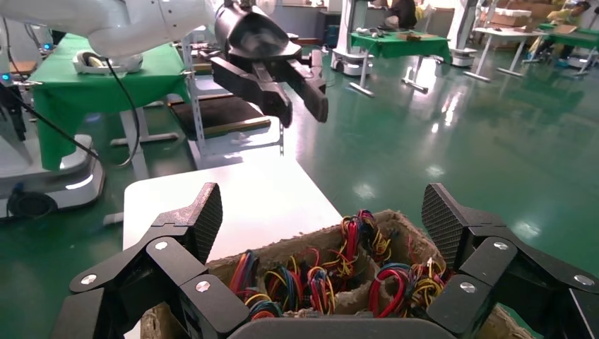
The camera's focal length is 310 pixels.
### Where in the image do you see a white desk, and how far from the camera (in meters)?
(233, 204), 0.94 m

